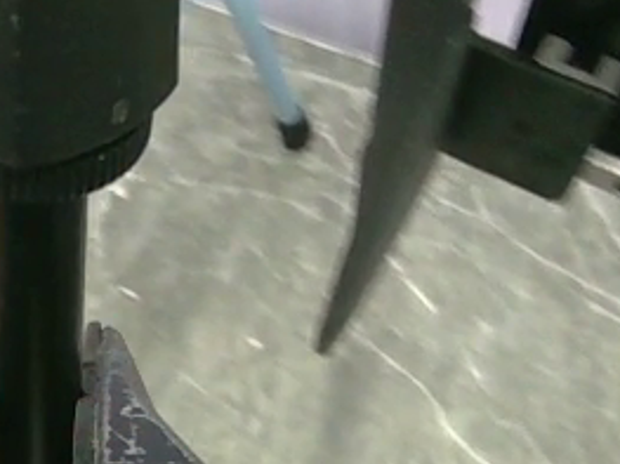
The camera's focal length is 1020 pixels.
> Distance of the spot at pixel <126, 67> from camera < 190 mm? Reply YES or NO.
YES.
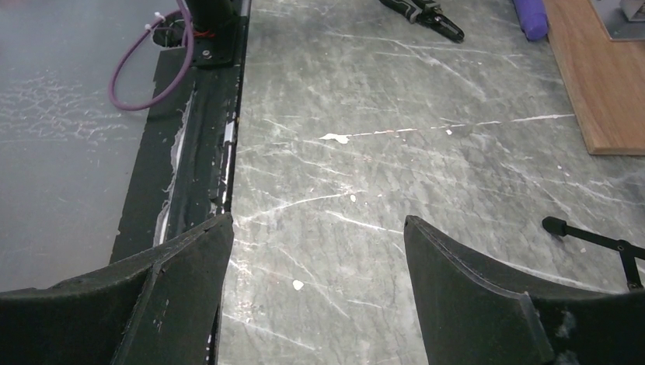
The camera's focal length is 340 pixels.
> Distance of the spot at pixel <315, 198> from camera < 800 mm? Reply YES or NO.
YES.
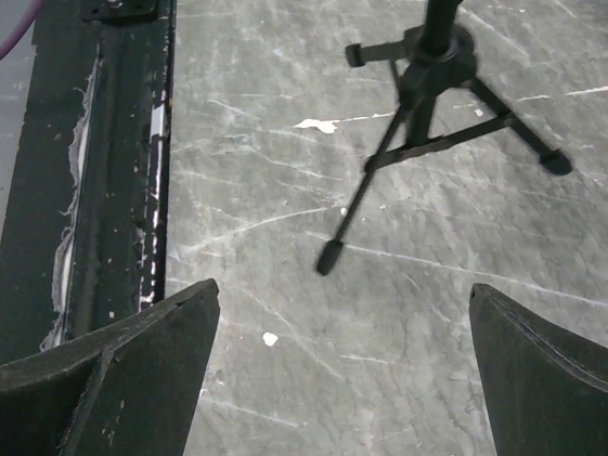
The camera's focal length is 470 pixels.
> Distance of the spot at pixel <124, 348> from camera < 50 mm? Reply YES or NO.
NO.
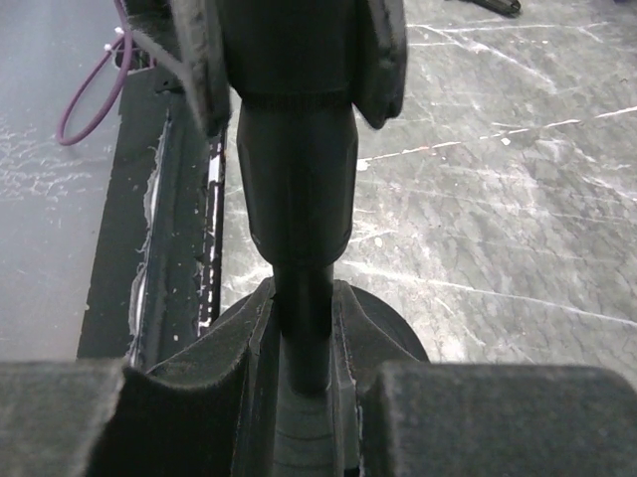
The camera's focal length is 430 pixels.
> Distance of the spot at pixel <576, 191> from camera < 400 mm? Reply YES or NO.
YES.
